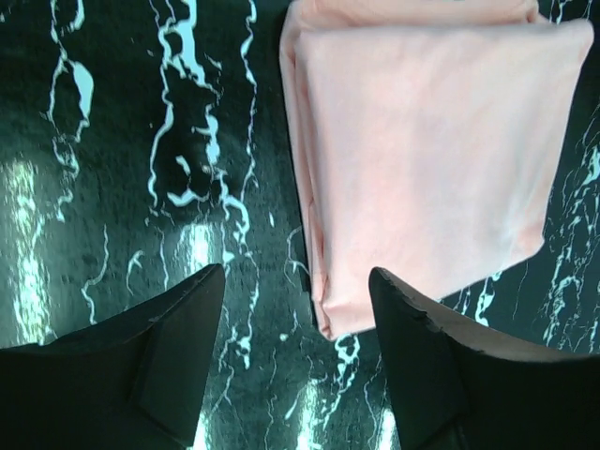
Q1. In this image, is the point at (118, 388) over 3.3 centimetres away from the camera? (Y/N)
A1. Y

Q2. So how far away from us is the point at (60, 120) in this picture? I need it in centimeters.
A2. approximately 19.1 centimetres

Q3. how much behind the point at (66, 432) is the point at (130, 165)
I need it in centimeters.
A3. approximately 15.4 centimetres

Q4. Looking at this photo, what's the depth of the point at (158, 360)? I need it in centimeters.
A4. approximately 8.3 centimetres

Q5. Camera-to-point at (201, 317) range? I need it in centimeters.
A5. approximately 11.6 centimetres

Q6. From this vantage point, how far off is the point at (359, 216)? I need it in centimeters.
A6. approximately 24.6 centimetres

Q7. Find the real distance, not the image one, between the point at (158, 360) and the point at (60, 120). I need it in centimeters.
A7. approximately 16.8 centimetres

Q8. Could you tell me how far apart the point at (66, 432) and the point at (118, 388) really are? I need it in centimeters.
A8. approximately 1.0 centimetres

